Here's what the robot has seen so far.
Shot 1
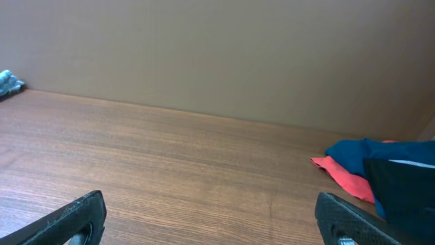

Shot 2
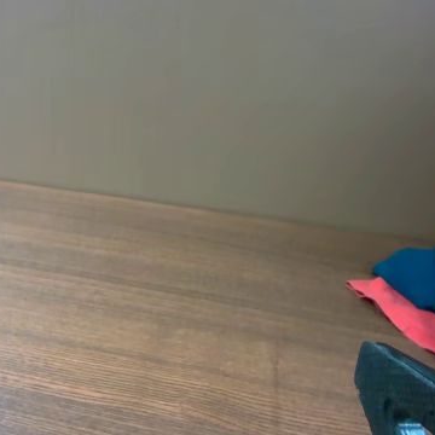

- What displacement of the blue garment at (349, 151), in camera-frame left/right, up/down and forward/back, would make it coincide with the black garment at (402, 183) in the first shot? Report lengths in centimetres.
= right by 2.5, down by 3.5, back by 9.8
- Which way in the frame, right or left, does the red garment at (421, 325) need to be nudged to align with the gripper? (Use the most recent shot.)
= left
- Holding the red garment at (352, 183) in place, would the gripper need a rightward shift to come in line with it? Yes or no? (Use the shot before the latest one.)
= Yes
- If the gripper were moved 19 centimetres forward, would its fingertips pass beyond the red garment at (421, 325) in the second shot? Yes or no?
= No
